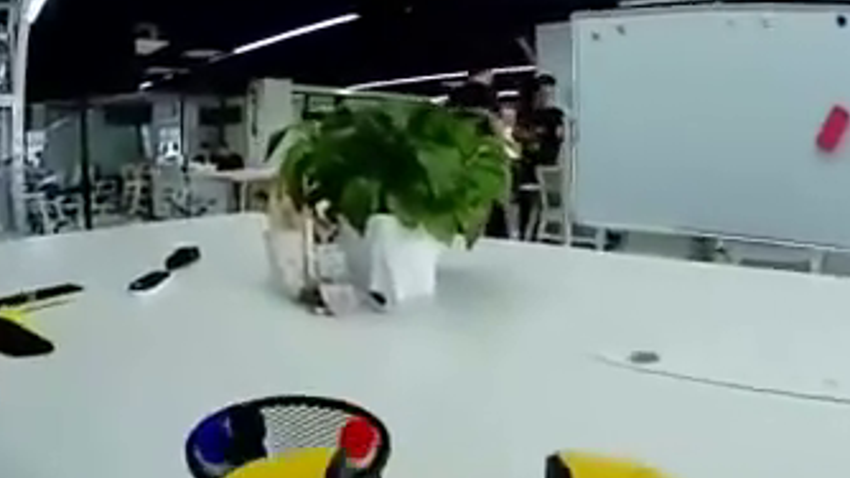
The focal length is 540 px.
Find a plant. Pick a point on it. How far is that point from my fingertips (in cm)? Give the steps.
Where the fingertips would meet: pixel (470, 433), depth ≈ 12.8 cm
Plant: pixel (428, 166), depth ≈ 70.9 cm
Ahead = object depth − fingertip depth = 70.9 − 12.8 = 58.1 cm
Right of the fingertips ≈ -0.8 cm
Down from the fingertips ≈ -11.9 cm
Straight-line distance = √(ahead² + right² + down²) = √(58.1² + (-0.8)² + (-11.9)²) = 59.3 cm
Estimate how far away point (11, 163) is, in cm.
171.0
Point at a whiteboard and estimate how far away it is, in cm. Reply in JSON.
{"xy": [701, 102], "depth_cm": 122.0}
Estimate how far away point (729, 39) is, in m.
1.147
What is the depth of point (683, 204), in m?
1.284
